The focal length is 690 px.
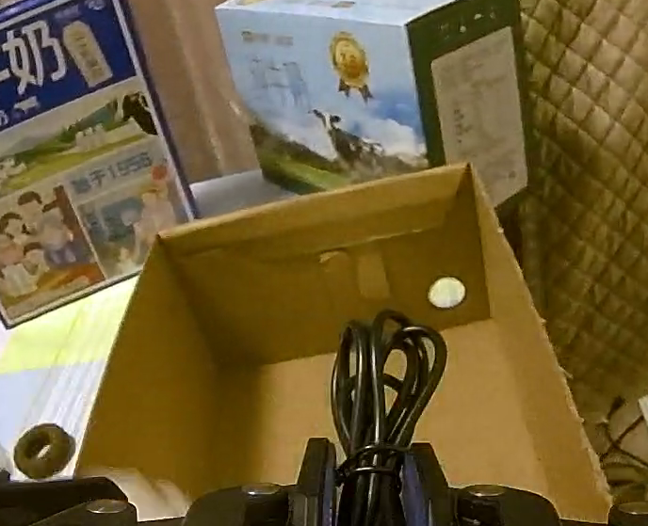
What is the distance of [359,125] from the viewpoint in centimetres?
56.9

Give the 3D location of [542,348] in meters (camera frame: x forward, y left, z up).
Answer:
(0.299, -0.096, -0.037)

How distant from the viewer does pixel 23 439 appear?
493 mm

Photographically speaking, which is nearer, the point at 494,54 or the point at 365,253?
the point at 365,253

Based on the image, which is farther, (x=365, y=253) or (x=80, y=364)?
(x=80, y=364)

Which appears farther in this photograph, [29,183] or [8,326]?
[8,326]

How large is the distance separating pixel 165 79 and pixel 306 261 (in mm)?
1249

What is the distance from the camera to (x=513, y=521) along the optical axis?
8.3cm

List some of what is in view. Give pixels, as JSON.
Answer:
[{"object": "coiled black cable", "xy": [384, 384]}]

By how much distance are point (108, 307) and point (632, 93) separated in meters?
0.552

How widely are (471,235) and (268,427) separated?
0.611ft

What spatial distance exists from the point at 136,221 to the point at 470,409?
0.362 meters

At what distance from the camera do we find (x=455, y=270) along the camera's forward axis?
1.551 ft

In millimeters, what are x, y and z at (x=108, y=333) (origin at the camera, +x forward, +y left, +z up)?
(604, 190, -61)

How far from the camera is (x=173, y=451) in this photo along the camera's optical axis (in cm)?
40.1

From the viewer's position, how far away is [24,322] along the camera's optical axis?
2.131ft

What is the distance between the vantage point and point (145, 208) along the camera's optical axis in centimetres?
64.0

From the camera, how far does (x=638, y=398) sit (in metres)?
0.774
